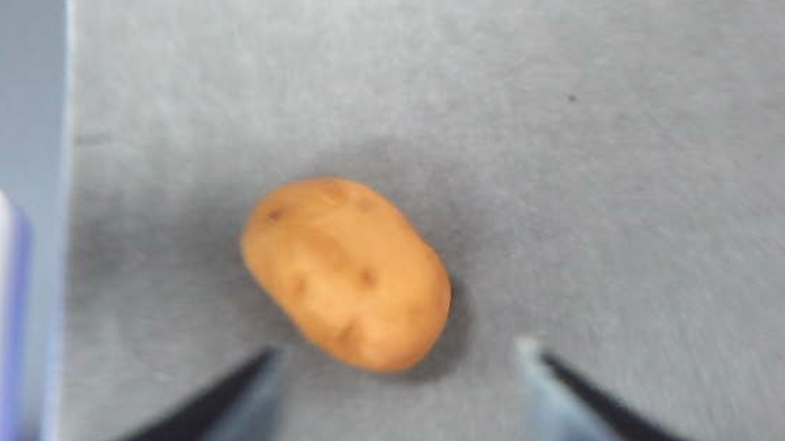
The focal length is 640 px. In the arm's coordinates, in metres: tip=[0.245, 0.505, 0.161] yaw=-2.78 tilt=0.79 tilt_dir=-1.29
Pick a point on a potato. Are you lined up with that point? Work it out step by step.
Potato: at (348, 273)
Where the gripper would land if lowered vertically: (379, 436)
Error right in the picture ≈ -0.016 m
Error up in the picture ≈ 0.049 m
Picture right, in the arm's axes = (cos(yaw), sin(yaw)) = (cos(-2.78), sin(-2.78)) = (-0.935, -0.354)
Picture up, in the arm's axes = (-sin(yaw), cos(yaw)) = (0.354, -0.935)
Move = error right · picture right + error up · picture up = -0.016 · (-0.935, -0.354) + 0.049 · (0.354, -0.935) = (0.032, -0.040) m
Goal = tip + move = (0.245, 0.505) + (0.032, -0.040) = (0.277, 0.465) m
Distance to move = √(0.032² + (-0.040)²) = 0.051 m
Lined up (within 0.02 m)? 0.051 ≥ 0.02, so no
